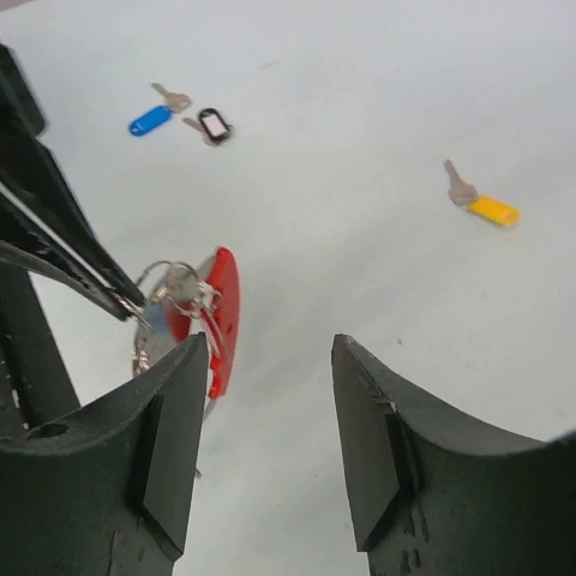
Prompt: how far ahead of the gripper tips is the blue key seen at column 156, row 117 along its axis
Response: 0.359 m

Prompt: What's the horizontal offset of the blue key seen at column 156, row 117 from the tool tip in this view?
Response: 0.118 m to the left

